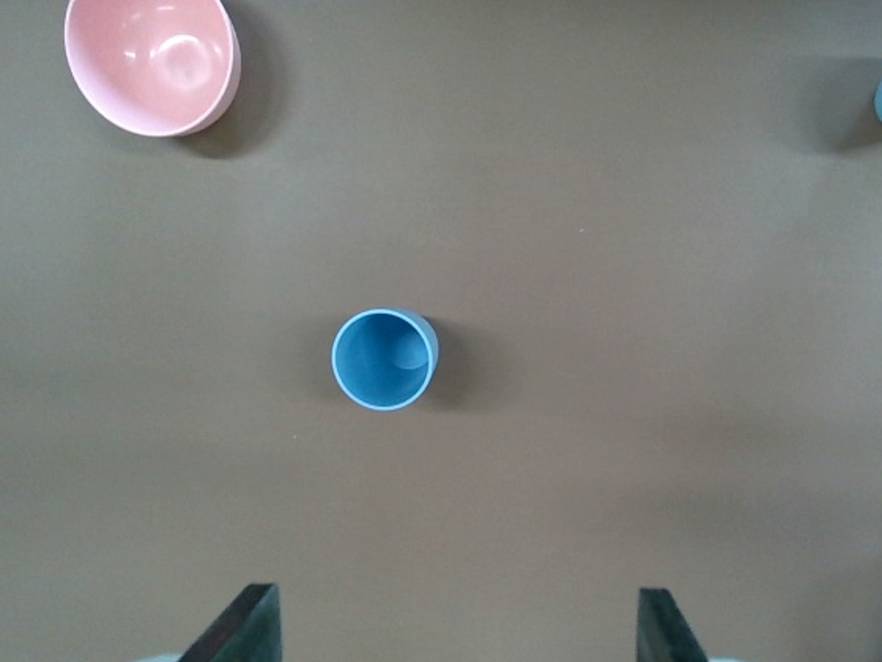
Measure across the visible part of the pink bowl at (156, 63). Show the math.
Real size ≈ 13.6 cm
Edges: (71, 68), (240, 68)
Apparent size = 240 − 71 = 169 px
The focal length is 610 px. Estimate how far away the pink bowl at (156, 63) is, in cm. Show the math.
Depth = focal length × real size ÷ apparent size = 610 × 13.6 ÷ 169 = 49.1 cm
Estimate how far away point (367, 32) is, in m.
0.523
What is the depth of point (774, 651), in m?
0.620
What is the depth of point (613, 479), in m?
0.592
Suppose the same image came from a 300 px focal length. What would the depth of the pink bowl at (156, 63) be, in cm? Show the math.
Depth = focal length × real size ÷ apparent size = 300 × 13.6 ÷ 169 = 24.1 cm
